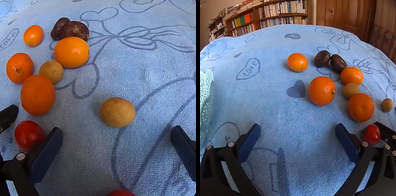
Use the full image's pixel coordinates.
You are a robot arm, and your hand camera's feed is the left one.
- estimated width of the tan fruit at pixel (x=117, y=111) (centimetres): 2.9
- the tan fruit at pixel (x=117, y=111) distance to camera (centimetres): 10.0
